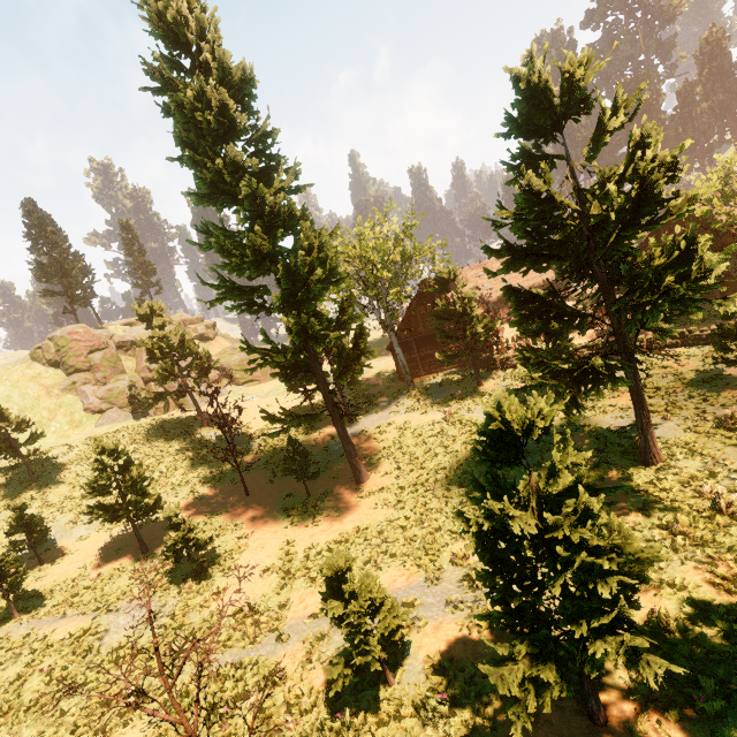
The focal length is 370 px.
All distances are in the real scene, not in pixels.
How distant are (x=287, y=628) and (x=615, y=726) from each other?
946 cm

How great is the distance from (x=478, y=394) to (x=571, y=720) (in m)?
19.2

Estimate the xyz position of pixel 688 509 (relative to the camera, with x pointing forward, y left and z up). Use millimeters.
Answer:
(10984, -9526, -4205)

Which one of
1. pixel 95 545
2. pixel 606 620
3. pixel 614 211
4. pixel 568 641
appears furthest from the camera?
pixel 95 545

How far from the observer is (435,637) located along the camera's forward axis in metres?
9.49

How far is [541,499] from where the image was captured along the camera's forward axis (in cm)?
599

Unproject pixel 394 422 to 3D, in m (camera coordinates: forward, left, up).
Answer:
(25.38, -1.78, -3.69)

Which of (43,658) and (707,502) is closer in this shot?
(707,502)

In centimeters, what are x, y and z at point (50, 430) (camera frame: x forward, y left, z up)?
(3453, 2984, -577)

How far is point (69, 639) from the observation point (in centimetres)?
1304

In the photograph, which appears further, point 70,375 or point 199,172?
point 70,375

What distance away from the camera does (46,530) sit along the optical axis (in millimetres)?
19203

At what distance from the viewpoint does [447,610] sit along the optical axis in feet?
34.0

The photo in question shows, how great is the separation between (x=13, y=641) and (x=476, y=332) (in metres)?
25.4

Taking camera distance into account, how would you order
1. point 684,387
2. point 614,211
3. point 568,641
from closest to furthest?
point 568,641
point 614,211
point 684,387

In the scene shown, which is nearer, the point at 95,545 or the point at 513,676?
the point at 513,676

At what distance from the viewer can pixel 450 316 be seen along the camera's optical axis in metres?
25.8

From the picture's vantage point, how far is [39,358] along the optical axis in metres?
38.3

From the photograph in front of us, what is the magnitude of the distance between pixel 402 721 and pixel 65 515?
2408cm

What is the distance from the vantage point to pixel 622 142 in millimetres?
75375

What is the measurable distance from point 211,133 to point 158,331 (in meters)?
18.1

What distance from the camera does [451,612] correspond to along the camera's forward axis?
33.8 ft

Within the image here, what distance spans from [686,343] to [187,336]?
116 ft
